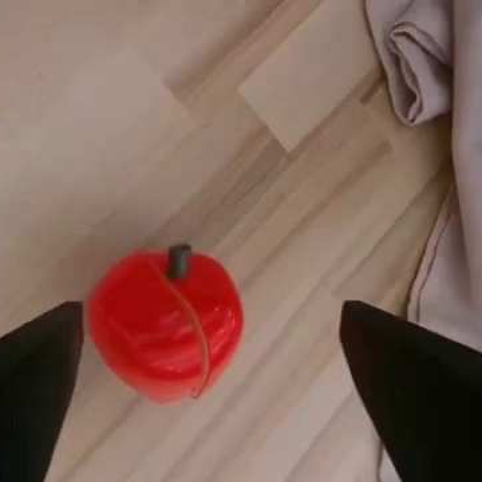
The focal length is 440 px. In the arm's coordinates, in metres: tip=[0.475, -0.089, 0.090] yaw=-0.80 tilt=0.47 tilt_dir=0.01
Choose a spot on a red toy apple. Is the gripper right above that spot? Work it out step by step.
Red toy apple: at (164, 313)
Spot straight below the gripper: (162, 293)
Error right in the image ≈ -0.001 m
Error up in the image ≈ -0.008 m
Image right, in the arm's axes = (cos(yaw), sin(yaw)) = (cos(-0.80), sin(-0.80)) = (0.697, -0.717)
Image up, in the arm's axes = (-sin(yaw), cos(yaw)) = (0.717, 0.697)
Move = error right × image right + error up × image up = -0.001 × (0.697, -0.717) + (-0.008) × (0.717, 0.697) = (-0.006, -0.005) m
Target = tip + move = (0.475, -0.089) + (-0.006, -0.005) = (0.469, -0.094) m
Distance to move = √((-0.006)² + (-0.005)²) = 0.008 m
Lined up (within 0.02 m)? 0.008 < 0.02, so yes
